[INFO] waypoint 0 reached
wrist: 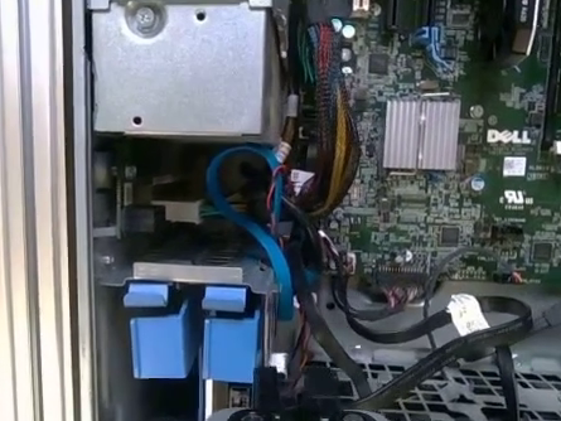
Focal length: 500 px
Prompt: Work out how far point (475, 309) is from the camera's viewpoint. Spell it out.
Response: twenty-two centimetres

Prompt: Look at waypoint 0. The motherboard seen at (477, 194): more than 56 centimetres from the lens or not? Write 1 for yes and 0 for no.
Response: 0

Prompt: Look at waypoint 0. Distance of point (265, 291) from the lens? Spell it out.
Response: twenty centimetres

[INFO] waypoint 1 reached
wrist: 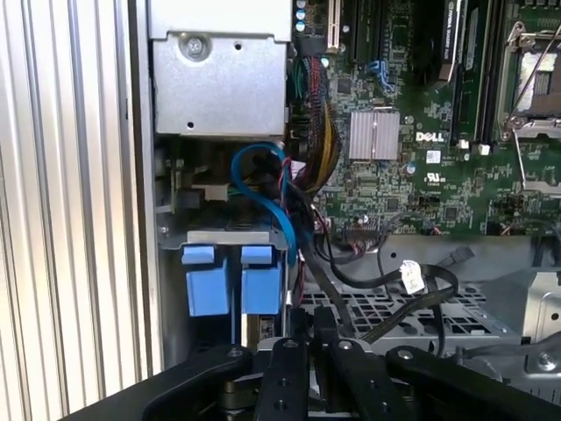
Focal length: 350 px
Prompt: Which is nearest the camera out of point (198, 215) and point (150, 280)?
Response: point (150, 280)

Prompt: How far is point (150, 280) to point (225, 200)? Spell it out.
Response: eight centimetres

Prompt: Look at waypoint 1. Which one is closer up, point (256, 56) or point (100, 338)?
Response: point (256, 56)

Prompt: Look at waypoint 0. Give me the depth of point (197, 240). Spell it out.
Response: twenty-five centimetres

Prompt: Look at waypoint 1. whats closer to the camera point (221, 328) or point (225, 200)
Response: point (225, 200)

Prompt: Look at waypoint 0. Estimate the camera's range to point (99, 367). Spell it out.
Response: twenty-one centimetres

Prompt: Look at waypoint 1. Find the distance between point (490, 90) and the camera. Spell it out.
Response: thirty centimetres

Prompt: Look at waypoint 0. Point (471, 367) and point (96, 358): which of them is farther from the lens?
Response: point (471, 367)

